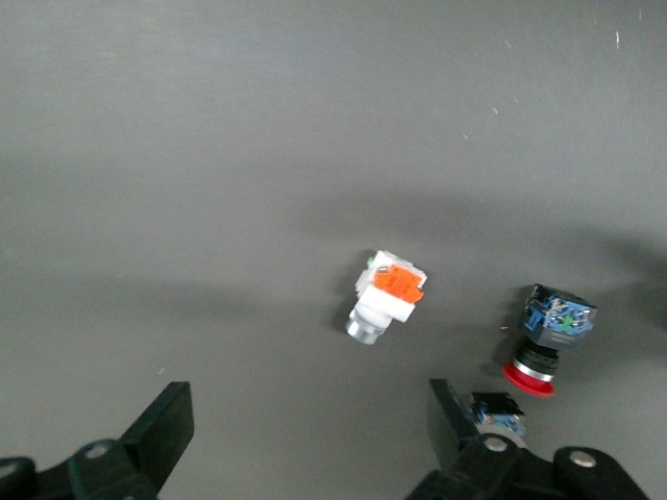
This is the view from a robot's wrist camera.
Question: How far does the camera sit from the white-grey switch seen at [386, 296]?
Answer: about 0.271 m

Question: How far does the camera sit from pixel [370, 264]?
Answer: about 0.290 m

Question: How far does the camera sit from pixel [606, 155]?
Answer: about 0.278 m

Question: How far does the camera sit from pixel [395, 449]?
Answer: about 0.352 m

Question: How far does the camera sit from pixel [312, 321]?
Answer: about 0.307 m

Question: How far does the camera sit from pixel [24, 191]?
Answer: about 0.264 m

